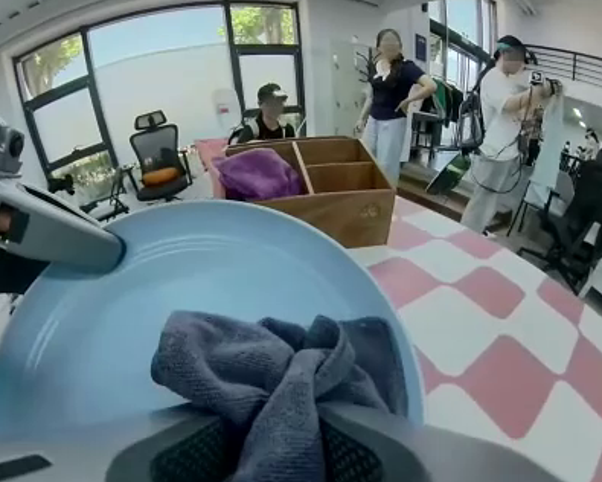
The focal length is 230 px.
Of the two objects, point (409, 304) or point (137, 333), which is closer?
point (137, 333)

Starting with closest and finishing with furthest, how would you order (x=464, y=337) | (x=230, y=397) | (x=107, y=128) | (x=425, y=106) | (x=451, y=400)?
(x=230, y=397) → (x=451, y=400) → (x=464, y=337) → (x=107, y=128) → (x=425, y=106)

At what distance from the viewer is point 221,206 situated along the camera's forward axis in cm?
16.2

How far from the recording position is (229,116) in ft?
8.11

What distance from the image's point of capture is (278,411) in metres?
0.07

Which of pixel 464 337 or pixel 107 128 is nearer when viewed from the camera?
pixel 464 337

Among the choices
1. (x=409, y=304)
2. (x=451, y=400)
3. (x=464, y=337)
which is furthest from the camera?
(x=409, y=304)

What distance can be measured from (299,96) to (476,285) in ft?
11.46

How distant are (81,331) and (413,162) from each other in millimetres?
4098

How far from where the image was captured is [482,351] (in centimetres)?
14.9

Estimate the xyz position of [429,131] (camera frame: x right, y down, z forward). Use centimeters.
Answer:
(220.5, -192.8, 373.1)

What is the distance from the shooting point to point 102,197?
7.737 feet

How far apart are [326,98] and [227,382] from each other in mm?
3187

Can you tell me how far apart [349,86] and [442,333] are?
3168 millimetres

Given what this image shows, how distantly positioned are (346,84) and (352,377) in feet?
10.54

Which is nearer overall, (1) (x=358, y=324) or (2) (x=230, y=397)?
(2) (x=230, y=397)

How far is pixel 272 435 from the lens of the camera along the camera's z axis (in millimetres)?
59

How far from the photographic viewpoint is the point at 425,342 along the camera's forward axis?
0.16 meters

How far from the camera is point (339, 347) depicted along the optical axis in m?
0.10

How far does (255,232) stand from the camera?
0.17 metres

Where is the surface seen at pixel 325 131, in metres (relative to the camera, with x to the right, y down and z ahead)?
(0.321, -1.388, 2.902)

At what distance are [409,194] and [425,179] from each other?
30.0 centimetres

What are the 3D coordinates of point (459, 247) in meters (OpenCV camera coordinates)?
(0.215, 0.002, 0.288)
